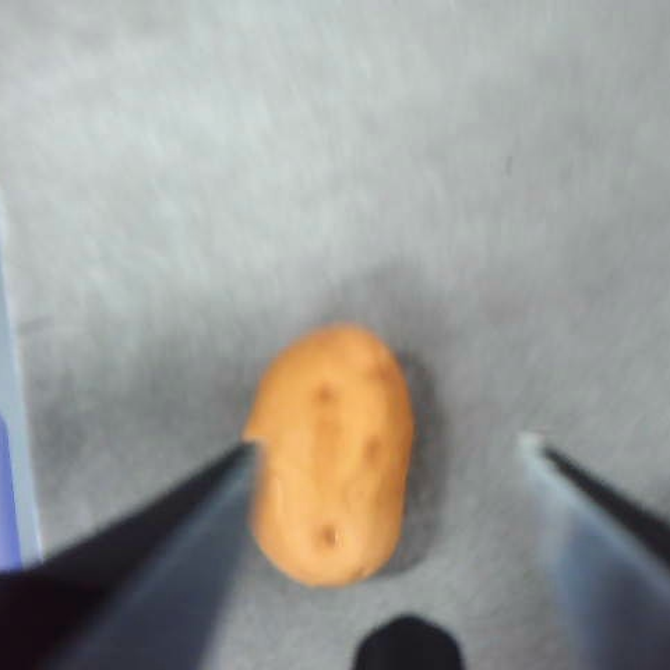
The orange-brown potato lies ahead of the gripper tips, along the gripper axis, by 6.4 centimetres.
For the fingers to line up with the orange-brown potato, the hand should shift 2.3 centimetres to the left.
